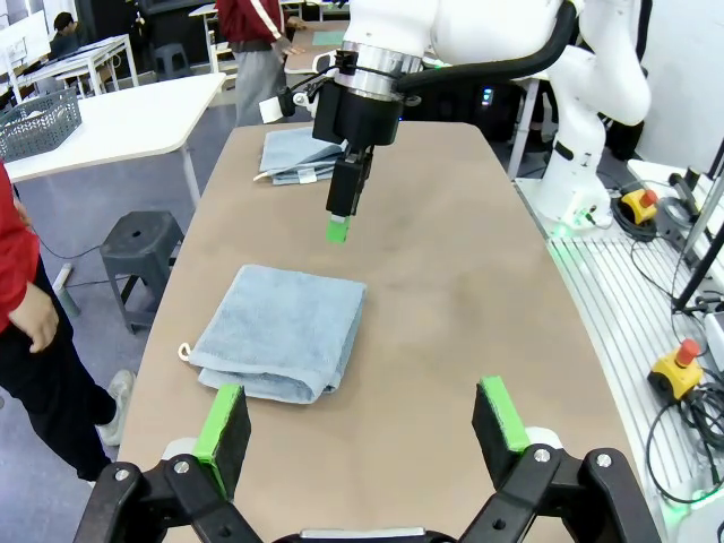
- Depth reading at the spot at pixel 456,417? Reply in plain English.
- Approximately 43.2 cm.
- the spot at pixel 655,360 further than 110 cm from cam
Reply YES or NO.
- NO
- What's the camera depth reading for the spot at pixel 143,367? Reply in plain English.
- Estimated at 46.8 cm.
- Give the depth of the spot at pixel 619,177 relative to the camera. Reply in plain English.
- Approximately 263.7 cm.
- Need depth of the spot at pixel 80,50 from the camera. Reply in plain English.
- It's about 285.4 cm away.
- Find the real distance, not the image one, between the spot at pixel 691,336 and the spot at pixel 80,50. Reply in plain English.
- It's about 467.1 cm.
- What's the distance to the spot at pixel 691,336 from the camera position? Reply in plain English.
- It's roughly 67.0 cm from the lens.
